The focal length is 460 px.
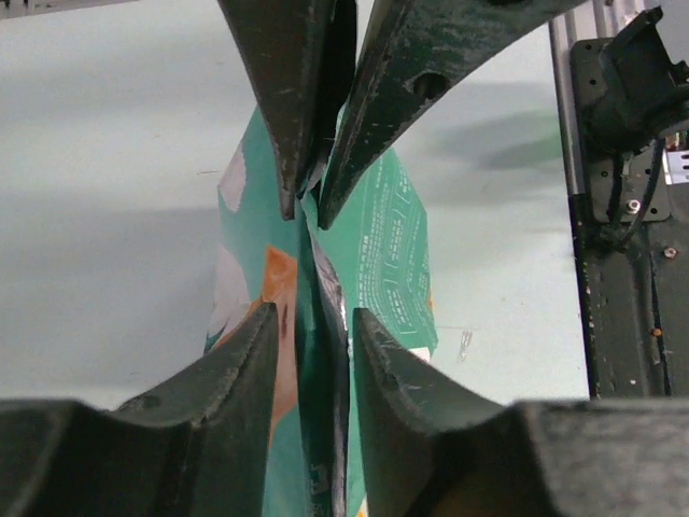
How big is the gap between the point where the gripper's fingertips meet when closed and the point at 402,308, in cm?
12.7

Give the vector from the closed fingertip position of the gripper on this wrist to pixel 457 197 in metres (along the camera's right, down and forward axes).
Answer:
(0.129, -0.082, 0.349)

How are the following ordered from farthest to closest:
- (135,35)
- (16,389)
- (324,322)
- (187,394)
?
(135,35), (16,389), (324,322), (187,394)

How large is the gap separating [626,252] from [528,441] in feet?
1.66

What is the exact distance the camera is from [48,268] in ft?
1.75

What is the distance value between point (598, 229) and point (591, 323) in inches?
3.68

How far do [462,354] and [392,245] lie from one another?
0.813 ft

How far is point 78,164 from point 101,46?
162 mm

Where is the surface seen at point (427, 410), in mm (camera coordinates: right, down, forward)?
(12, 23, 71)

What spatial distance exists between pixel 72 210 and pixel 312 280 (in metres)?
0.52

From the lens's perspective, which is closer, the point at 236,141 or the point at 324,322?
the point at 324,322

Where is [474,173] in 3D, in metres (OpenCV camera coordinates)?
(0.137, -0.090, 0.500)

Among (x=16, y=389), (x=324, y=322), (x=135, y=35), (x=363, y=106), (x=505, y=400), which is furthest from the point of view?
(x=135, y=35)

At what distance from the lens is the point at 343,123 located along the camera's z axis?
121mm

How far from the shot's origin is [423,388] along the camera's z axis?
0.273 ft

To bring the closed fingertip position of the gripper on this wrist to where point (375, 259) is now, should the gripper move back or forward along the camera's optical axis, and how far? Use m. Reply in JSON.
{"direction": "forward", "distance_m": 0.094}

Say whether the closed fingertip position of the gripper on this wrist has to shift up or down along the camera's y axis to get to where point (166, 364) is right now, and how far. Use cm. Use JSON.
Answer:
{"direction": "down", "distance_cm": 9.8}

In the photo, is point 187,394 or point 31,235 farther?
point 31,235

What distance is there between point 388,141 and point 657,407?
9.5 cm

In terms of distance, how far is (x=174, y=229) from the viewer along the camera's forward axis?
52.4 cm

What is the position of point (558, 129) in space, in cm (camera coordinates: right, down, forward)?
(22.4, -13.6, 50.0)

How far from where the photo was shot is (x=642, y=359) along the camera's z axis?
448 mm

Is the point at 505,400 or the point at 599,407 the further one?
the point at 505,400

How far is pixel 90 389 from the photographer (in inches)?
19.67

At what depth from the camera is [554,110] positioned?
50.4cm

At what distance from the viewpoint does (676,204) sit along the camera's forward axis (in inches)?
18.41

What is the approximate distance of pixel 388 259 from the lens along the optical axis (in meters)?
0.26
